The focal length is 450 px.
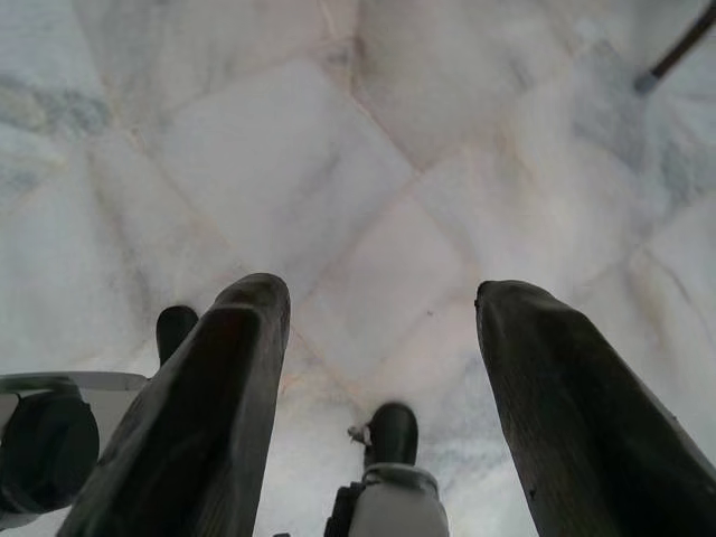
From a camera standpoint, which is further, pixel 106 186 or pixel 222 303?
pixel 106 186

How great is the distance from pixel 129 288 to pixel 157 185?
0.157m

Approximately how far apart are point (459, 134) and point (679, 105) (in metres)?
0.326

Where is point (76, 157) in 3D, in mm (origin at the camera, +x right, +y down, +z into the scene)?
(-418, -159, 669)

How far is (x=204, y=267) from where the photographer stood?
2.175 feet

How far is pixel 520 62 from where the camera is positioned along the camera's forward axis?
0.671 meters

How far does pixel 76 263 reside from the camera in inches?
26.20

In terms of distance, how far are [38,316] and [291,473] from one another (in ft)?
1.421

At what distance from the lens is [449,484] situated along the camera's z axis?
2.087 feet

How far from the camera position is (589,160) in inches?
26.09

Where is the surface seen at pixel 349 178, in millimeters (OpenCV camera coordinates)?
(-13, -126, 670)

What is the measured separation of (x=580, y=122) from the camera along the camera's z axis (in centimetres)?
66.6

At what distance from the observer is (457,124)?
26.38 inches

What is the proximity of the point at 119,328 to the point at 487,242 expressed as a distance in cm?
55.4

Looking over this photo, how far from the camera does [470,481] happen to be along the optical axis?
0.634m

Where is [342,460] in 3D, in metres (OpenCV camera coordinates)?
(-0.022, 0.281, 0.649)

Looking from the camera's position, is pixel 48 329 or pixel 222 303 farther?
pixel 48 329

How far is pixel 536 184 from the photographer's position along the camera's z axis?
2.179 ft

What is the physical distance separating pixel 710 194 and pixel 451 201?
377 mm

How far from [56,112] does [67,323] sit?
0.315m

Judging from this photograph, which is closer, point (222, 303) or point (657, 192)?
point (222, 303)
